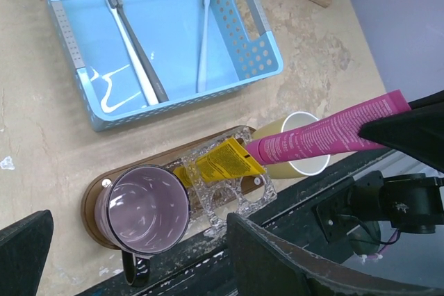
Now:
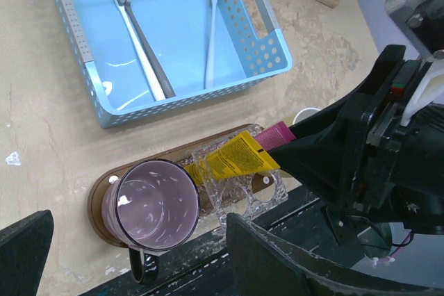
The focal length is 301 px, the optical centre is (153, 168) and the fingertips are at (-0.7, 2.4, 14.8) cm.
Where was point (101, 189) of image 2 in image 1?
[95, 192]
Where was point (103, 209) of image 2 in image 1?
[96, 212]
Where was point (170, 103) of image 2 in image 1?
[162, 107]
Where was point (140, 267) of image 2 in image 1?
[132, 270]
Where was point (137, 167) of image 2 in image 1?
[129, 172]
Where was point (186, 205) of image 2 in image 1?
[177, 210]
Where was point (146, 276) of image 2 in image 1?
[137, 279]
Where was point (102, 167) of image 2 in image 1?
[95, 170]
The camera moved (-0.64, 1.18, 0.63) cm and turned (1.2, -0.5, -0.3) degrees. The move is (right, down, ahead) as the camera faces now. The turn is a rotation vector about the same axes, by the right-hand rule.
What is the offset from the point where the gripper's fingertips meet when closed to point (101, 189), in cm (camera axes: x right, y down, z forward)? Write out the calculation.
Same point in image 1: (95, 192)
Lens distortion: small
Without the rotation = (95, 192) rotated by (-1.2, 0.5, 0.3) degrees = (97, 198)
Shift in y = 198 - 189 = 9 px, too small to triangulate
Estimated depth ~ 36.0 cm
Right of the camera = (x - centre x) * depth / focal length = (101 - 153) * 36.0 / 301 = -6.2 cm
Down from the camera = (y - centre y) * depth / focal length = (189 - 168) * 36.0 / 301 = 2.5 cm
Offset = (right, down, depth) - fingertips = (-6.2, 2.5, 36.0) - (-0.7, 2.4, 14.8) = (-5.5, 0.1, 21.2) cm
Between the fingers? no
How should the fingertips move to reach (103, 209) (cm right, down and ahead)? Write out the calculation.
Same point in image 1: (96, 212)
Lens distortion: small
Without the rotation = (96, 212) rotated by (-1.2, 0.5, 0.3) degrees = (98, 218)
Shift in y = 218 - 209 = 9 px, too small to triangulate
Estimated depth ~ 32.9 cm
Right of the camera = (x - centre x) * depth / focal length = (103 - 153) * 32.9 / 301 = -5.5 cm
Down from the camera = (y - centre y) * depth / focal length = (209 - 168) * 32.9 / 301 = 4.5 cm
Offset = (right, down, depth) - fingertips = (-5.5, 4.5, 32.9) - (-0.7, 2.4, 14.8) = (-4.8, 2.1, 18.1) cm
Between the fingers? no
